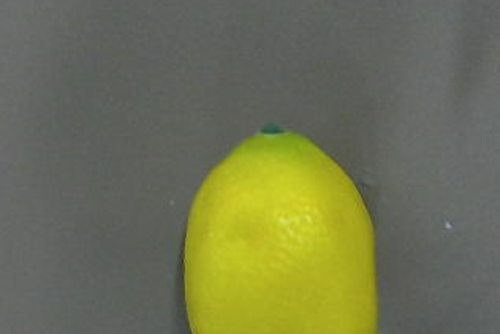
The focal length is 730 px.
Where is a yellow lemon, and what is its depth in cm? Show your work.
Position in the image: (280, 271)
Edges: (186, 274), (374, 263)
Size in pixels = √((374 - 186)² + (274 - 263)²) = 188 px
Actual size ≈ 5.9 cm
Depth = focal length · actual size / size in pixels = 730 · 5.9 / 188 = 22.9 cm
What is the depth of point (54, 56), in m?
0.28
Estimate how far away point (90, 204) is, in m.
0.28
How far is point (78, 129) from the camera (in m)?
0.28
